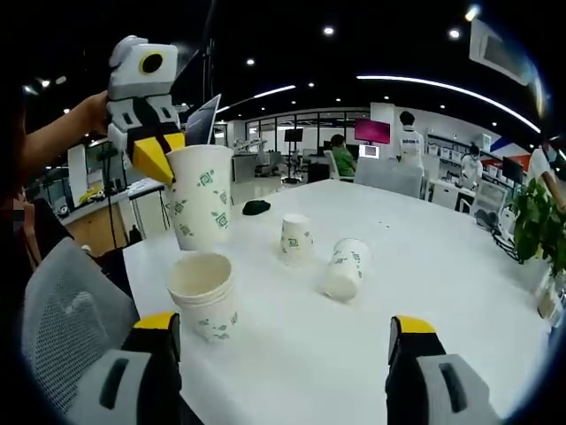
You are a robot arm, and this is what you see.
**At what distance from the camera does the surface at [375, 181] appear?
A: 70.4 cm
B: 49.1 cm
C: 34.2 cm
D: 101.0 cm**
D

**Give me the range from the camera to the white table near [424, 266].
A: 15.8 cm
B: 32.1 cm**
B

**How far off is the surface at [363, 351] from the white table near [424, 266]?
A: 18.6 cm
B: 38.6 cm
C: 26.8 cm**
C

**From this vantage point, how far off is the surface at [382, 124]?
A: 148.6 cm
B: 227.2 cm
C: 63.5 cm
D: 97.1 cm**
B

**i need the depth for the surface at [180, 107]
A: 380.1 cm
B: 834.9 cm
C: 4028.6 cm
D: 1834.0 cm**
A

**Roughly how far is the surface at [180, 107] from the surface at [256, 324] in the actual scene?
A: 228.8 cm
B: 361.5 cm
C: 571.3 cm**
C

